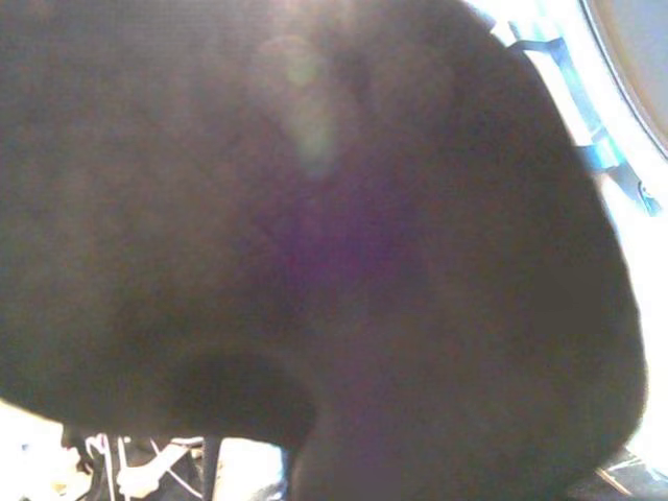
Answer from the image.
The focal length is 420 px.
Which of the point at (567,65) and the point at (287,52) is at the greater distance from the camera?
the point at (567,65)

